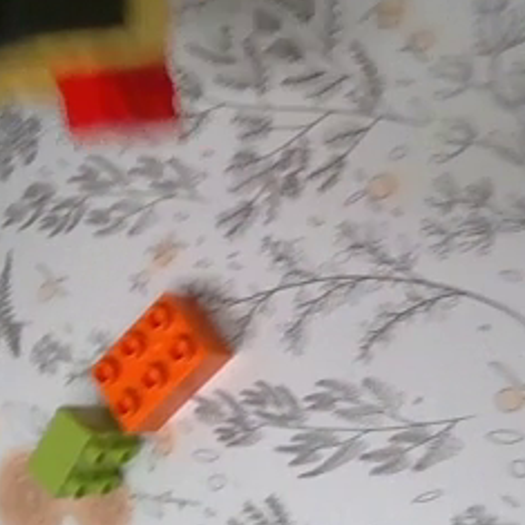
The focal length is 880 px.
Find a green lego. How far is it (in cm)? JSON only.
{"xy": [83, 450], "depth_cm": 33.3}
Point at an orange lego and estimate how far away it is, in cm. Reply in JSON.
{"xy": [159, 358], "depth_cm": 33.4}
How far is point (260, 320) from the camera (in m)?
0.338
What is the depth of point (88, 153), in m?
0.385
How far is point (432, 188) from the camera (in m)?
0.310
